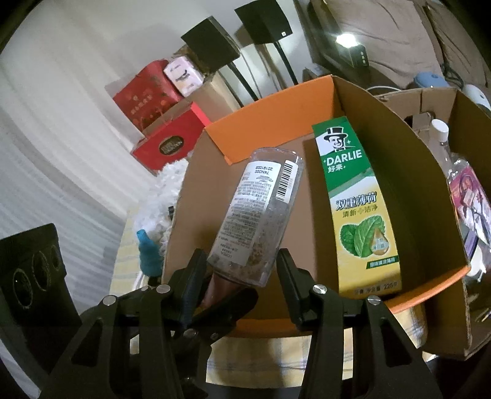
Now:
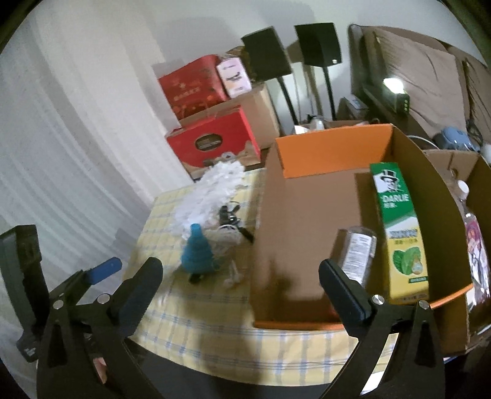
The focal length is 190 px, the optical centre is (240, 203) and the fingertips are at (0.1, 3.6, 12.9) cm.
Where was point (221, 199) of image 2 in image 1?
[169, 200]
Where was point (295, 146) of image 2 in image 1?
[226, 129]
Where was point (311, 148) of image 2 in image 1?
[245, 126]
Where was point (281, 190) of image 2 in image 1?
[221, 178]
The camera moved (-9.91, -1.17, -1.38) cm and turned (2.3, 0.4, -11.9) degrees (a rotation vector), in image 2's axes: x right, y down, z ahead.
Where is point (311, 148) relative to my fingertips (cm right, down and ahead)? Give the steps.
Same point in image 1: (245, 126)
Lens distortion: too large to triangulate
Depth by eye: about 31.5 cm
Right of the camera: about 12.9 cm
Down from the camera: about -10.1 cm
From the fingertips = (right, down, depth) - fingertips = (12.9, -10.1, 31.5) - (0.1, 3.6, 12.9) = (12.8, -13.7, 18.6) cm
Would closing now pinch that exact spot? no
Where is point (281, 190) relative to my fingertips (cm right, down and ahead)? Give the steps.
Same point in image 1: (221, 178)
Lens distortion: small
Without the rotation = (221, 178) rotated by (-2.3, -0.4, 11.9) degrees = (225, 182)
Disparity in x = 225 - 281 = -56 px
Pixels from centre = 225 - 240 = -15 px
Depth = (focal length * move right - pixels from centre * move ahead) / disparity = (190 * (-9.91) - (-15) * (-1.38)) / (-56) = (-1882.9 - 20.7) / (-56) = -1903.6 / (-56) = 34.0 cm
Right of the camera: about 7.4 cm
Down from the camera: about -2.5 cm
From the fingertips = (right, down, depth) - fingertips = (7.4, -2.5, 34.0) - (0.1, 3.6, 12.9) = (7.3, -6.1, 21.1) cm
Would closing now pinch that exact spot? no
